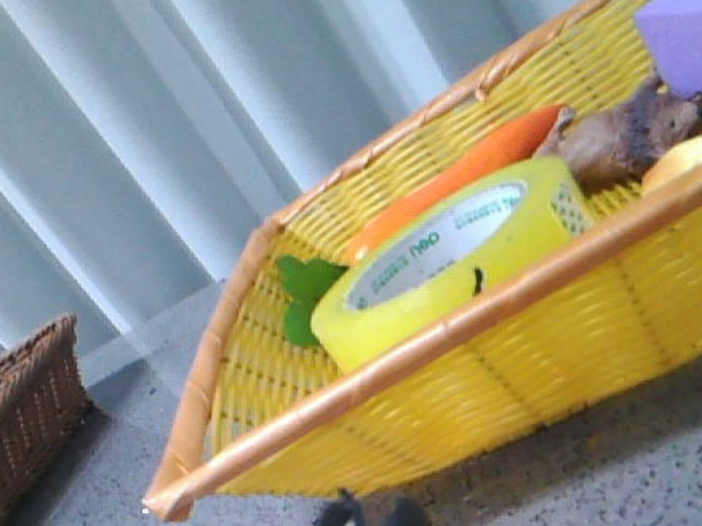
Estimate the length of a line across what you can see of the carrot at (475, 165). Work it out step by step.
True size ≈ 12.6 cm
Edges: (352, 239), (558, 116)
Size in the image = sqrt((558 - 352)^2 + (239 - 116)^2) = 240 px
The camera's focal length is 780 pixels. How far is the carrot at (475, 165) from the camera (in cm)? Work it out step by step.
Distance from the camera = focal length * true size / size in the image = 780 * 12.6 / 240 = 41.0 cm
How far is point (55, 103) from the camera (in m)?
0.72
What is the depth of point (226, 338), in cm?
35.0
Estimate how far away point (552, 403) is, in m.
0.25
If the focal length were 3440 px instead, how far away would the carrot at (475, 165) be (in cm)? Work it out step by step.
Distance from the camera = focal length * true size / size in the image = 3440 * 12.6 / 240 = 180.6 cm
